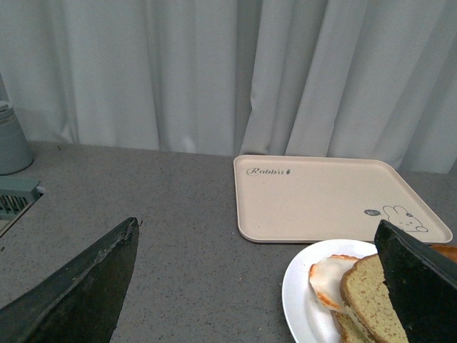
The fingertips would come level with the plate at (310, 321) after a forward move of 13.0 cm.
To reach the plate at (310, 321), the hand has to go right.
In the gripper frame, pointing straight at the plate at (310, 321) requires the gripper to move down.
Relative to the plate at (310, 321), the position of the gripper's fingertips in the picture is higher.
